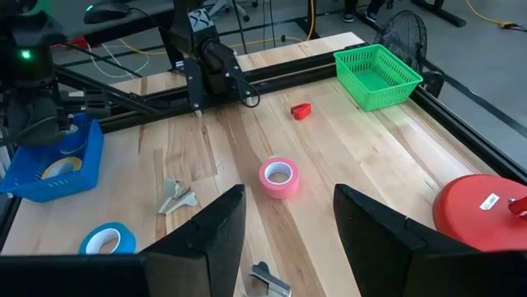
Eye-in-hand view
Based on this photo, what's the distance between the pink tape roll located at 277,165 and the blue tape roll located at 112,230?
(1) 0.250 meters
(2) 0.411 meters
1

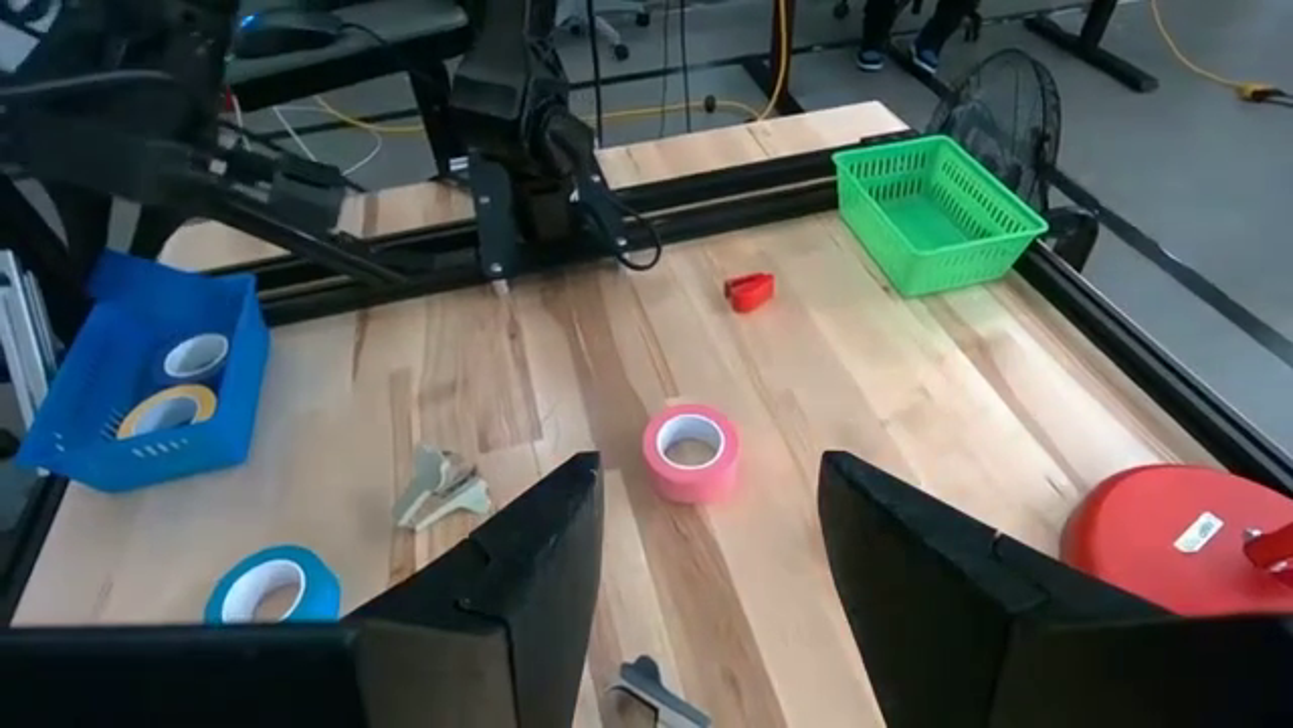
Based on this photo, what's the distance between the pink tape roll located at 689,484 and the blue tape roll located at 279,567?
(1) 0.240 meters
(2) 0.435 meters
1

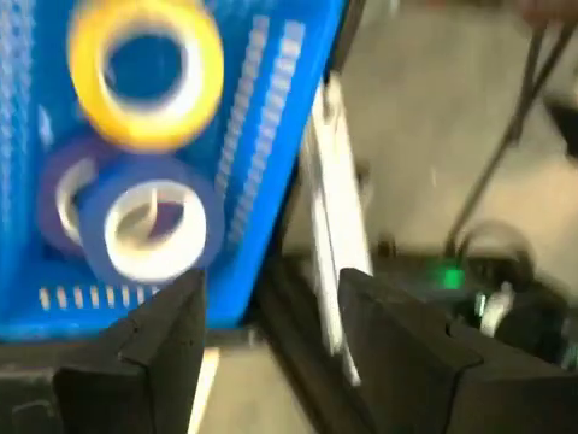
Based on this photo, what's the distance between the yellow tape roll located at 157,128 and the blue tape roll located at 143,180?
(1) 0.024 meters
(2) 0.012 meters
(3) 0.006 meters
1

